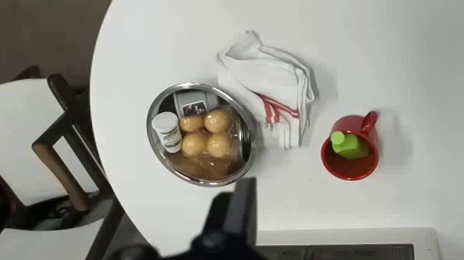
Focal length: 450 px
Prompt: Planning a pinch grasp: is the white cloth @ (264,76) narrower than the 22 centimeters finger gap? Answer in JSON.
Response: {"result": true}

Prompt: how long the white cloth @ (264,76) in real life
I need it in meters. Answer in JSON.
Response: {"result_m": 0.195}

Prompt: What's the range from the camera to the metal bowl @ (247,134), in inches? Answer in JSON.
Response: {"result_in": 30.6}

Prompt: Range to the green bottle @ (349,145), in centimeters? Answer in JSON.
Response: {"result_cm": 73.3}

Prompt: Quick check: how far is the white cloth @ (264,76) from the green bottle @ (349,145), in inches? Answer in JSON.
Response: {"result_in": 7.0}

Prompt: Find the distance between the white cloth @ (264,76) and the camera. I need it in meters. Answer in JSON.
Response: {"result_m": 0.727}

